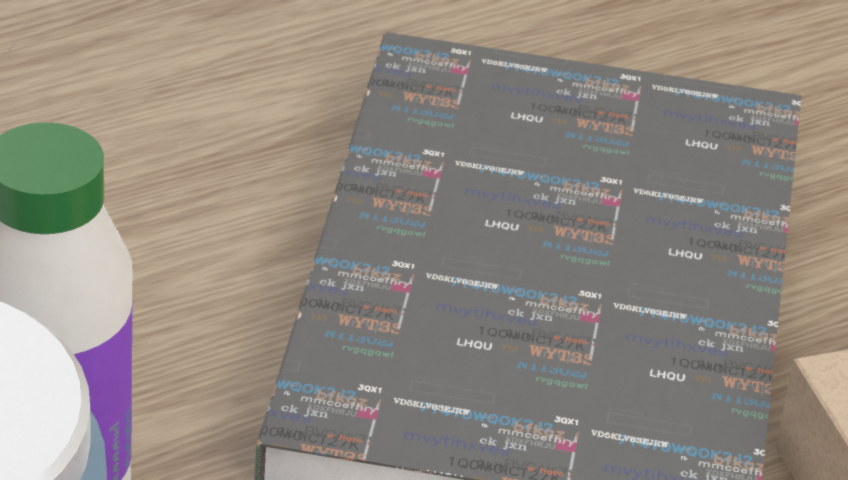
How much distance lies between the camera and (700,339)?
844 mm

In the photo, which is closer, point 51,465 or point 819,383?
point 51,465

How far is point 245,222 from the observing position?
89.8 centimetres

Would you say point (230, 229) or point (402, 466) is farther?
point (230, 229)

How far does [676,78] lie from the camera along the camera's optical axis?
0.95 meters

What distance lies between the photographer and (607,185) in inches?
35.37

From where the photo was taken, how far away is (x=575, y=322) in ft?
2.77

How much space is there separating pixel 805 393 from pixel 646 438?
0.154 ft

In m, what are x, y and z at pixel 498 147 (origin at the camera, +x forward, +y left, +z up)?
(0.910, -0.024, 0.030)

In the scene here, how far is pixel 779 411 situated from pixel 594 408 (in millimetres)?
64

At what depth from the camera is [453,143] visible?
35.82 inches

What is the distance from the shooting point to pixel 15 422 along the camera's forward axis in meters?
0.64

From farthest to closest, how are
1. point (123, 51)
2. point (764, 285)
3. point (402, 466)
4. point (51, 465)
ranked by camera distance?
point (123, 51) > point (764, 285) > point (402, 466) > point (51, 465)

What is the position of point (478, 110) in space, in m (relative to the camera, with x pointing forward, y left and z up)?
(0.925, -0.018, 0.042)

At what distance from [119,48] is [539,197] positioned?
0.17 meters

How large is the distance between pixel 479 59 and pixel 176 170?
0.11 m

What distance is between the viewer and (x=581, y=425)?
811mm

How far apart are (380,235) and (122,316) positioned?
0.14 meters

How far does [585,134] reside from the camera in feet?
3.01

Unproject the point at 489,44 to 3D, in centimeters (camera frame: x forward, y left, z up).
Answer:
(98.3, -2.3, 6.8)

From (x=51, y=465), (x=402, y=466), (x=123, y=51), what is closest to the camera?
(x=51, y=465)

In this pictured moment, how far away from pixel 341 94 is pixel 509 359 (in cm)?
15.9

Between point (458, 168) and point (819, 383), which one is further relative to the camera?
point (458, 168)
